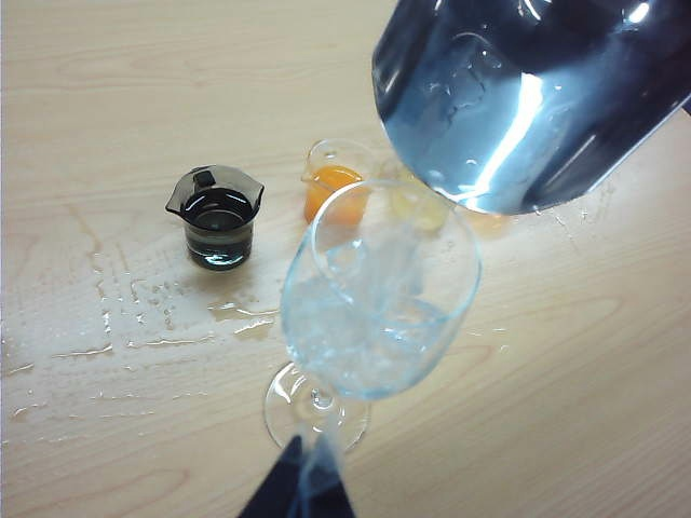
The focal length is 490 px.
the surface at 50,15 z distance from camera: 49.9 centimetres
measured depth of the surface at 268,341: 36.0 centimetres
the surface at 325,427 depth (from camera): 33.5 centimetres
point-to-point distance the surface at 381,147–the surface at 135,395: 31.7 centimetres
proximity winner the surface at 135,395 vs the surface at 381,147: The surface at 135,395
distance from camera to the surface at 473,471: 34.0 centimetres
